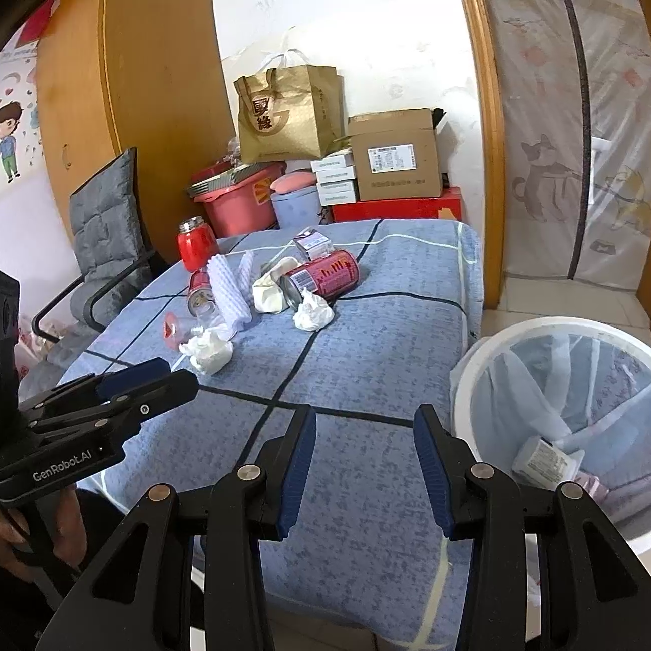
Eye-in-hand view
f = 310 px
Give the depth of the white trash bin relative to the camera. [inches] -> 11.5 inches
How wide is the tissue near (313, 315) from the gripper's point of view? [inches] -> 1.5 inches
